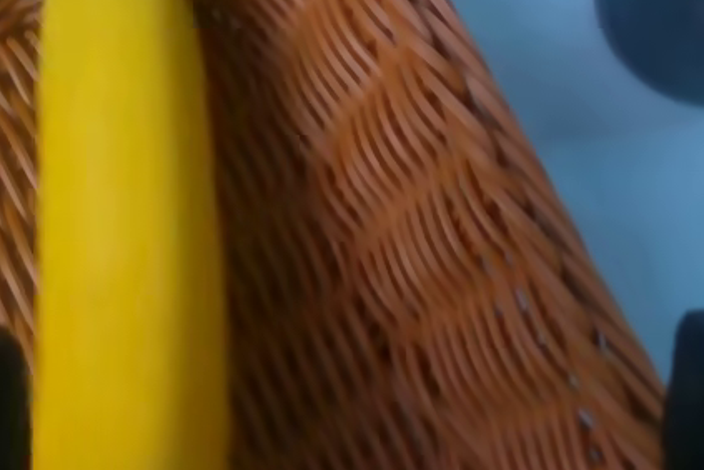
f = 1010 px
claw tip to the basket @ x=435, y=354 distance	10.1 centimeters.
